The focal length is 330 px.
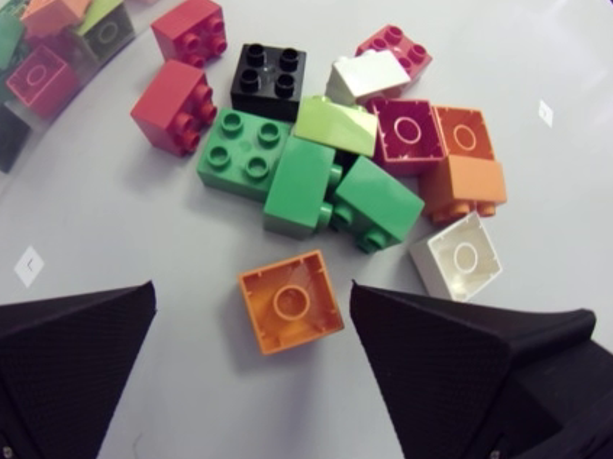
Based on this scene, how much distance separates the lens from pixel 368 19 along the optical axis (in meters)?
0.17

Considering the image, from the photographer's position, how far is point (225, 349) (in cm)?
13.2

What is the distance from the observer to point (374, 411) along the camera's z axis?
0.443 feet

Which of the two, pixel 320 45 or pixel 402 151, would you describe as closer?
pixel 402 151

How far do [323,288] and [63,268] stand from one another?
0.12m

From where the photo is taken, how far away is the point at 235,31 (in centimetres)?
16.2

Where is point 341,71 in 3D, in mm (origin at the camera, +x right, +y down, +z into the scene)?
(17, -66, 128)

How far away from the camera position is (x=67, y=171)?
0.441 ft

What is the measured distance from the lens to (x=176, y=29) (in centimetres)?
12.3

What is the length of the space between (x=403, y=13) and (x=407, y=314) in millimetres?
198

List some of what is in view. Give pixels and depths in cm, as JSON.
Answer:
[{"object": "orange brick", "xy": [293, 303], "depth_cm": 12.1}]

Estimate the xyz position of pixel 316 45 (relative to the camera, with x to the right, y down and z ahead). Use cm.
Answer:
(0.9, -10.3, 16.6)

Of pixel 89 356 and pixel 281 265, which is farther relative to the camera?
pixel 281 265

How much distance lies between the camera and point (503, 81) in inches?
7.19

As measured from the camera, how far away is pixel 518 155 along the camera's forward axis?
6.76 inches

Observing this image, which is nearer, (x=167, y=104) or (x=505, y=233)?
(x=167, y=104)

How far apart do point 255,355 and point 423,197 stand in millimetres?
105

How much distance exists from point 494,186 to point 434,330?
0.09 meters
